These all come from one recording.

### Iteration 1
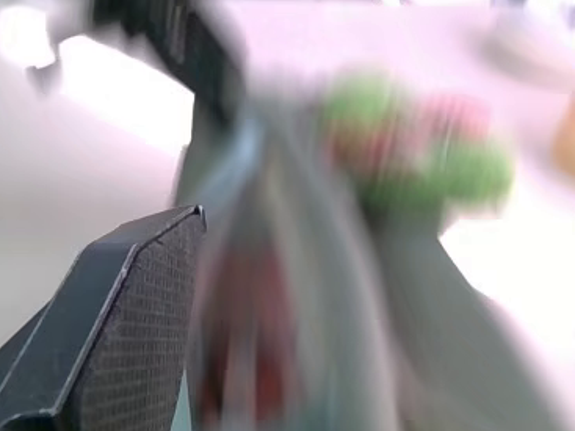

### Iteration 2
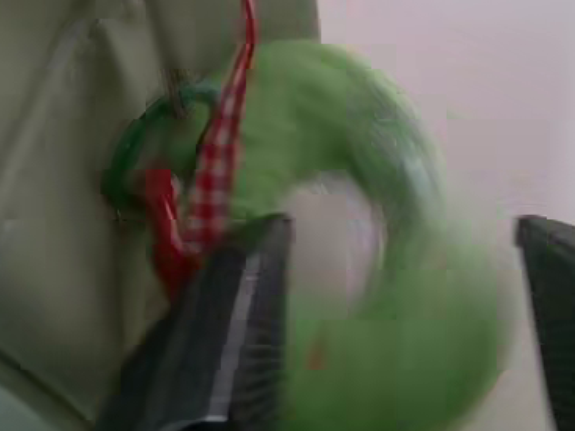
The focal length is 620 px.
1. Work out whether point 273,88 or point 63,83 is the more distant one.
point 273,88
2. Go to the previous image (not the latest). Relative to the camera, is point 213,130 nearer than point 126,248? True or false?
false
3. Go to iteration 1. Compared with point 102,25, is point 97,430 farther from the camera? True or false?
false
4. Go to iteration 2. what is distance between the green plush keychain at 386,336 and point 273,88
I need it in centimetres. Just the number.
4.8
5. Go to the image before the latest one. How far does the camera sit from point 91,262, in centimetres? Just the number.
7.6
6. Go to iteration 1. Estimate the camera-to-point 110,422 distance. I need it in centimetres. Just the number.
6.6
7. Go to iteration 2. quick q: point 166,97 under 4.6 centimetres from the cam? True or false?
false
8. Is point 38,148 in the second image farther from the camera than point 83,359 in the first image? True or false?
true
